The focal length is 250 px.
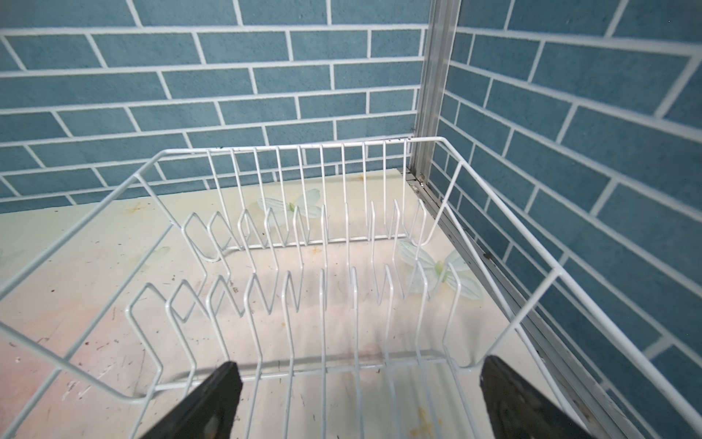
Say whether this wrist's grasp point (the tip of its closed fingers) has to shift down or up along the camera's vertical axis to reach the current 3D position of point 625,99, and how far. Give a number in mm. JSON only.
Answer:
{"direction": "up", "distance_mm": 149}

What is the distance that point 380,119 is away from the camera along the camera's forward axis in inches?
18.81

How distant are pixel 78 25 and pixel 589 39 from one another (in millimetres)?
571

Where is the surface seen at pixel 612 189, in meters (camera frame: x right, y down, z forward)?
(0.222, -0.033, 0.214)

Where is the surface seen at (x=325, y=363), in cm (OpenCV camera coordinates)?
(-2.8, 11.2, 22.0)

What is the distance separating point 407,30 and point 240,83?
0.924 feet

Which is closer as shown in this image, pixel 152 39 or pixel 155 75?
pixel 152 39

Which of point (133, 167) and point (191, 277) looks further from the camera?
point (133, 167)

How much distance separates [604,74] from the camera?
209 mm

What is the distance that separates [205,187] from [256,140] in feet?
0.448

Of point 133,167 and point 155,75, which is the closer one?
point 155,75

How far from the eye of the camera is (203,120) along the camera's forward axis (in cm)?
40.7

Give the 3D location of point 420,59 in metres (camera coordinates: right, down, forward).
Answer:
(0.112, -0.280, 0.433)

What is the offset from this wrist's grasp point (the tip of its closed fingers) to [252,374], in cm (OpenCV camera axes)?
(-8.9, 6.7, 12.0)

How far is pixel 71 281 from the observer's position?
29.2 centimetres

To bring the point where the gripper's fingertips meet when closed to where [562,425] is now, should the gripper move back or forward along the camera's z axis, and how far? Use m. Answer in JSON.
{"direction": "back", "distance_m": 0.035}

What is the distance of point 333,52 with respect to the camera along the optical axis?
39.6 centimetres

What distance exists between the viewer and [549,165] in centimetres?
26.7

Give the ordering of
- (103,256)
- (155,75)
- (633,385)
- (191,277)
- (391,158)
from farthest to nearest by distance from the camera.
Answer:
(391,158), (155,75), (103,256), (191,277), (633,385)

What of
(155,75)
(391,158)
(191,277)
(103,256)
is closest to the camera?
(191,277)

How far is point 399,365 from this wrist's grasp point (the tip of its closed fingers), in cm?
14.3

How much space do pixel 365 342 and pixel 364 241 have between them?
0.136 metres

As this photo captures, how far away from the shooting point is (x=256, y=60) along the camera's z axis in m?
0.378

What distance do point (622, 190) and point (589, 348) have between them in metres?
0.152

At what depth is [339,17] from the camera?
37.3 cm

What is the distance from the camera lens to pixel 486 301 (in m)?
0.269

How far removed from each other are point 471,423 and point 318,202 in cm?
32.3
